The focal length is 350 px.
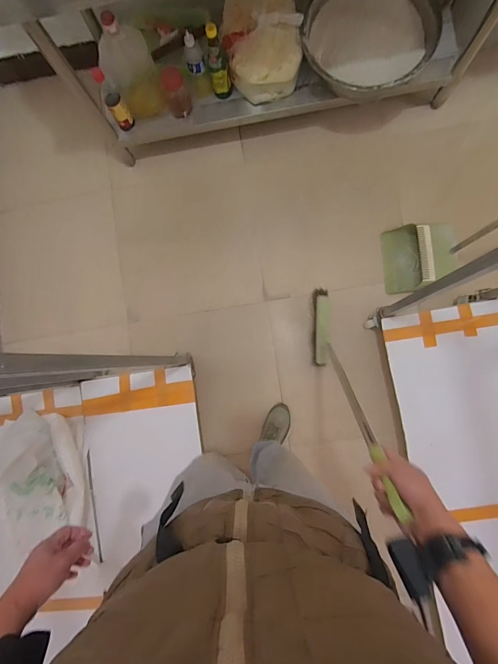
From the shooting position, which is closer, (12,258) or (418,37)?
(418,37)

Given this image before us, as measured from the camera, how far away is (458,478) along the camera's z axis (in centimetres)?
126.9

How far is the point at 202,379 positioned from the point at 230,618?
132.8cm

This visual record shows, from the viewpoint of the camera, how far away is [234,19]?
3.856 ft

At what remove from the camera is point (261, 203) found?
60.21 inches

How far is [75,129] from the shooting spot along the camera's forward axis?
1.572 meters

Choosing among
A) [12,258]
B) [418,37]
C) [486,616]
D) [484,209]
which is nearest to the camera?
[486,616]

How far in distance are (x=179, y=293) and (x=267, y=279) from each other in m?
0.396

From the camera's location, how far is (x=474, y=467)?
4.146ft

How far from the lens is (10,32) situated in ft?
4.906

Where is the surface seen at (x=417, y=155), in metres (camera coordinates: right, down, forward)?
(0.729, -0.768, 1.502)

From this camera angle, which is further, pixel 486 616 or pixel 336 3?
pixel 336 3

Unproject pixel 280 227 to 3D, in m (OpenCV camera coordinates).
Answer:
(0.134, -0.450, 1.494)

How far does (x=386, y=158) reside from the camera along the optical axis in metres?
1.517

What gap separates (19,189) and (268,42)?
4.100ft

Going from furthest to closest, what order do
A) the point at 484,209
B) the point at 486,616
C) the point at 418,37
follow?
the point at 484,209, the point at 418,37, the point at 486,616

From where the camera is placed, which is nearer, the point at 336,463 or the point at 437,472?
the point at 437,472

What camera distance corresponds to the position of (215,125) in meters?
1.482

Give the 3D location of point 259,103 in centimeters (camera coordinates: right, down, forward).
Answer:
(4.0, -88.7, 134.2)

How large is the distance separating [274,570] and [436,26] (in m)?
1.634

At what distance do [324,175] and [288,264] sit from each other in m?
0.423

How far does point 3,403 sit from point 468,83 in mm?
2393

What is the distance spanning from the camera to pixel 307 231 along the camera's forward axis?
1450 millimetres
